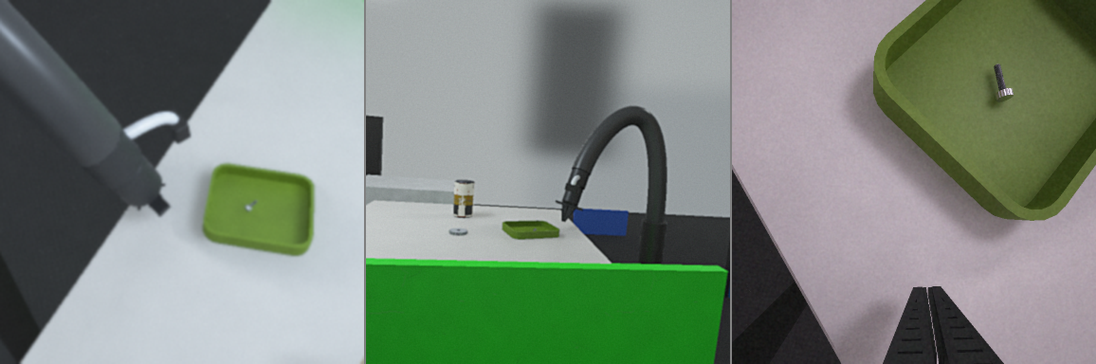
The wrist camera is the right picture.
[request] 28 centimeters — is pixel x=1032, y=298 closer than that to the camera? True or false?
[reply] true
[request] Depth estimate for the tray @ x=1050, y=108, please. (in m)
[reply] 0.152 meters
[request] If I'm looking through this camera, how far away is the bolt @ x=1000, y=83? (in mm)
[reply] 140 millimeters
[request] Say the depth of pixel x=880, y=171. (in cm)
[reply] 12.7 centimeters
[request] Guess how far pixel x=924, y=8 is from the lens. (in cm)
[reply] 12.1 centimeters
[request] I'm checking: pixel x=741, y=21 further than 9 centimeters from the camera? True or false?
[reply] true
